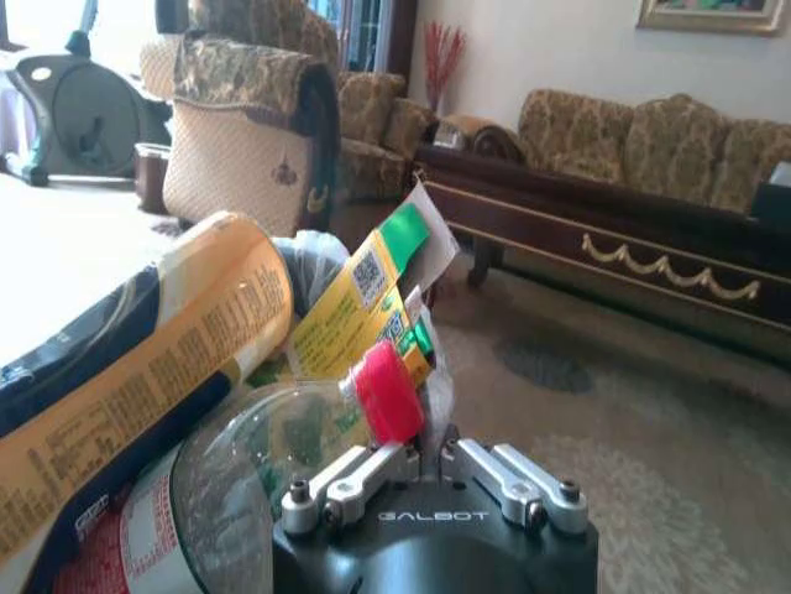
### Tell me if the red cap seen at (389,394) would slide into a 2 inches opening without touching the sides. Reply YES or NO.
YES

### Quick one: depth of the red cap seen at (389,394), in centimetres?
around 16.1 centimetres

